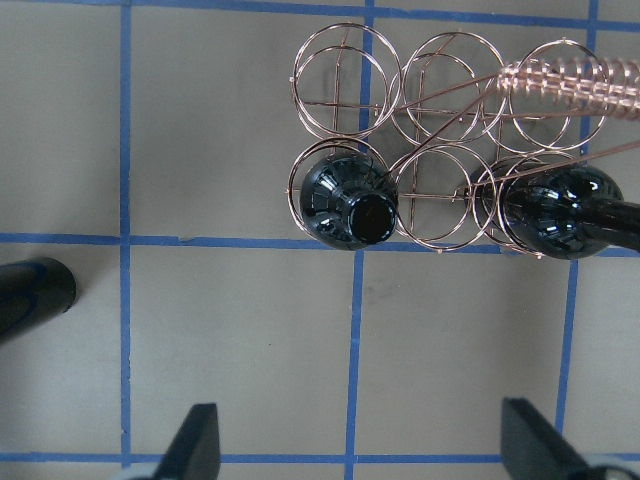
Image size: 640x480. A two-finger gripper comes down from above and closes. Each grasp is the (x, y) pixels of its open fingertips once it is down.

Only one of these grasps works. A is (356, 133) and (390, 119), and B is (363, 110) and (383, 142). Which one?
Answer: B

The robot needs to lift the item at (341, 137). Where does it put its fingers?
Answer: [[362, 117], [388, 160]]

